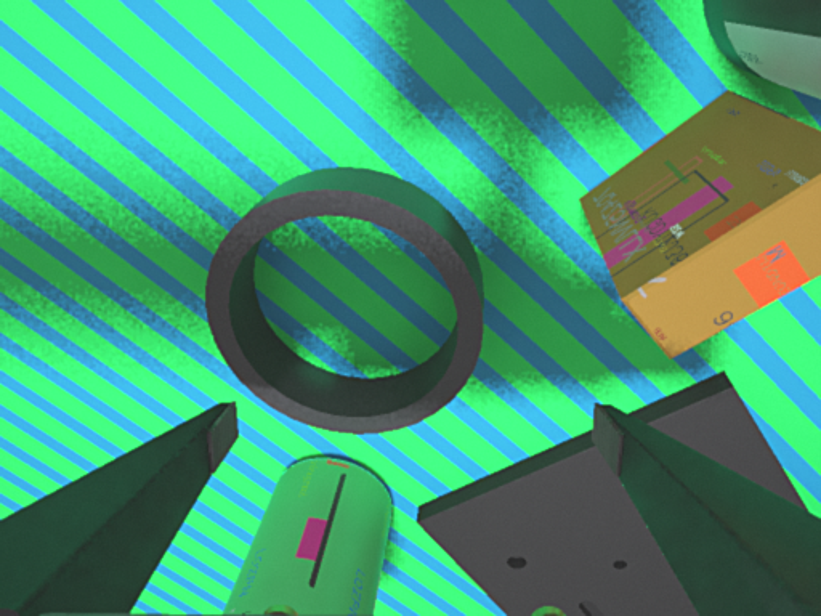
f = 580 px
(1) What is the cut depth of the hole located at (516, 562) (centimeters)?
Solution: 0.6
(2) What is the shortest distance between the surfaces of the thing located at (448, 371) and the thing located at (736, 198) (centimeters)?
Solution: 3.7
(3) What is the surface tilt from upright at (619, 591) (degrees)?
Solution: 90
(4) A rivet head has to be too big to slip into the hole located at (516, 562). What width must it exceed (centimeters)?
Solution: 0.9
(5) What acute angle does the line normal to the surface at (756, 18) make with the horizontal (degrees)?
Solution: 0
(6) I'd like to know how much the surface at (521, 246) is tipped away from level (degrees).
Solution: 0
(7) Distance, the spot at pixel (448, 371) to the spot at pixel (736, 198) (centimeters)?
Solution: 10.1
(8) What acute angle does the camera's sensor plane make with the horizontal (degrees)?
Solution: 30
